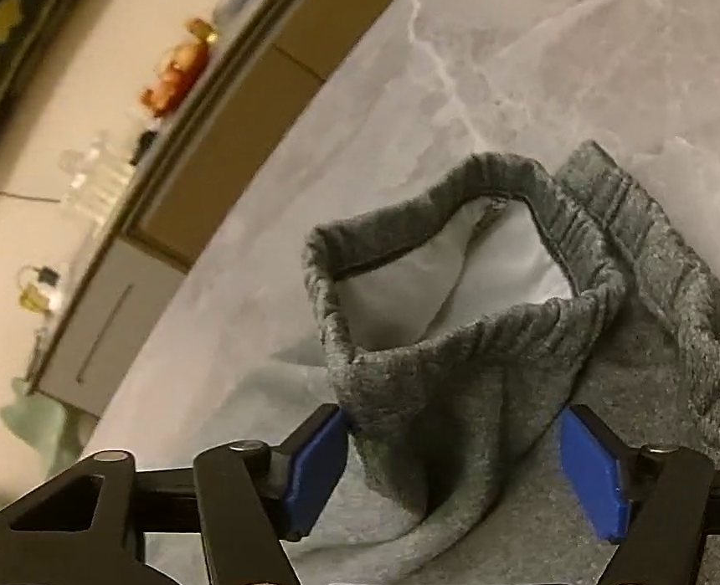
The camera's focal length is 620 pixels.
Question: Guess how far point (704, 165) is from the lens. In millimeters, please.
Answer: 201 millimeters

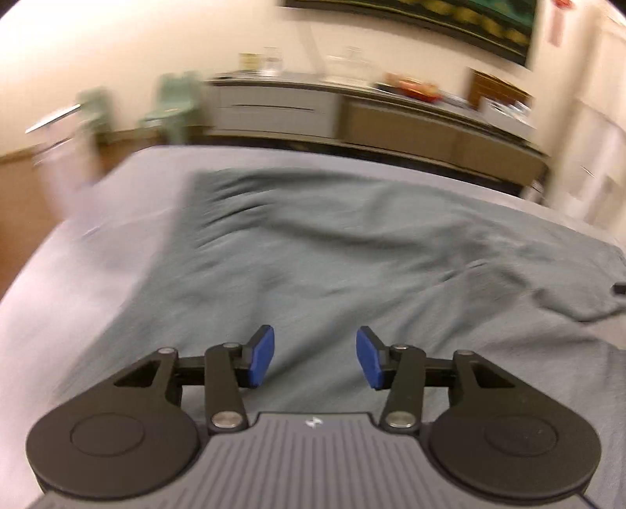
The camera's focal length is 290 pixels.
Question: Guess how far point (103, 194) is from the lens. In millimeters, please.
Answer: 362 millimeters

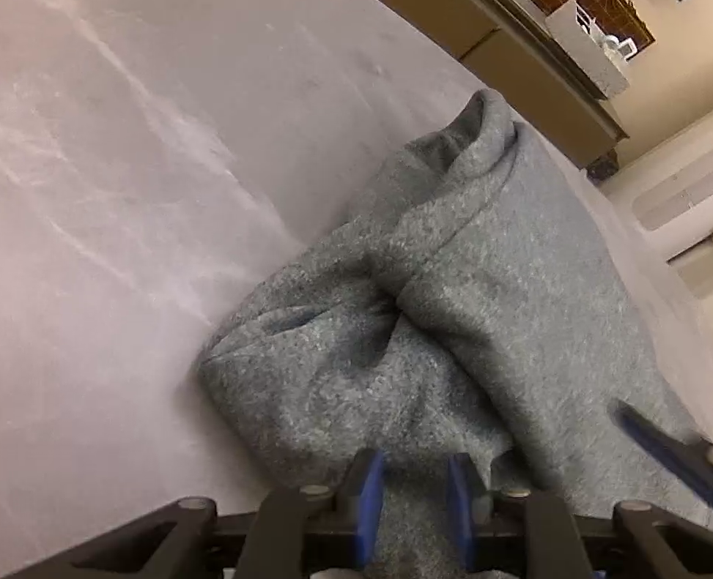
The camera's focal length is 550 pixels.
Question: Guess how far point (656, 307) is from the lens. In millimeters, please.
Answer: 574 millimeters

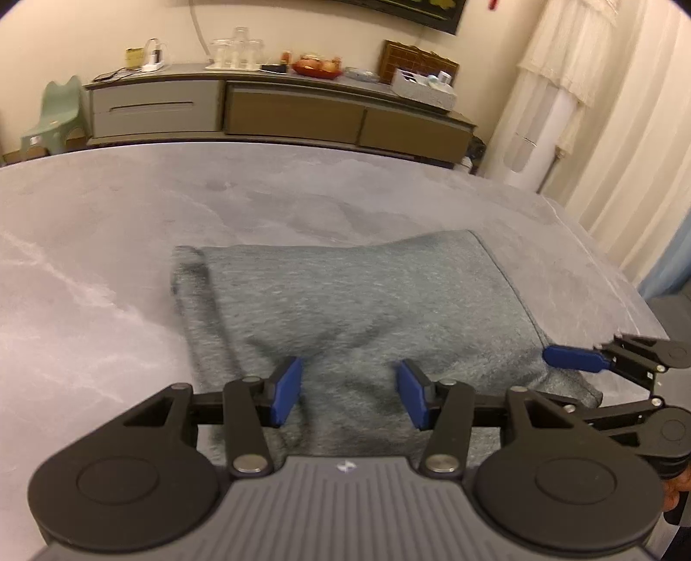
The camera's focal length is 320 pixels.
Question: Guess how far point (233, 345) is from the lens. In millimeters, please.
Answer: 158 millimeters

